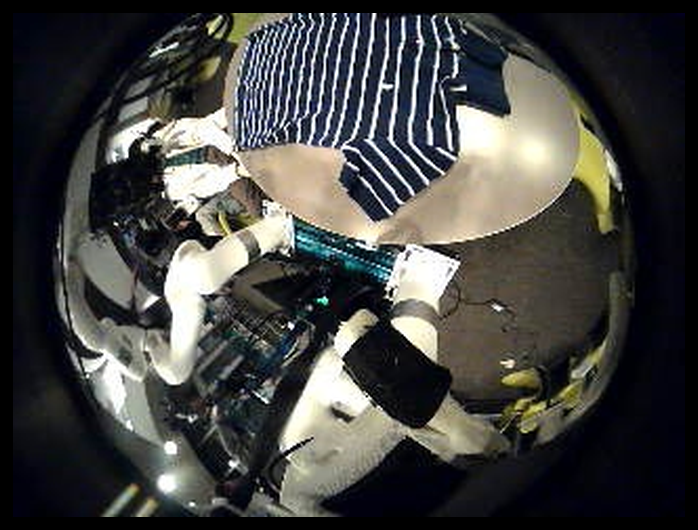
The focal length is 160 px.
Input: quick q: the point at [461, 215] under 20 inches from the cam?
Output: yes
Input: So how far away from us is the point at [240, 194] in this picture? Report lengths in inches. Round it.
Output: 28 inches
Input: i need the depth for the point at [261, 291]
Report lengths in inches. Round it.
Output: 16 inches
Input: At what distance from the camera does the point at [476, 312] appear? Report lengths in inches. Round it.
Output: 41 inches
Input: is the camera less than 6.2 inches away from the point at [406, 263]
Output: no
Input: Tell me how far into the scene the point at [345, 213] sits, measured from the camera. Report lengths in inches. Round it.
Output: 13 inches
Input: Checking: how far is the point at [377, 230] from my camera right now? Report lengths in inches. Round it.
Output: 12 inches
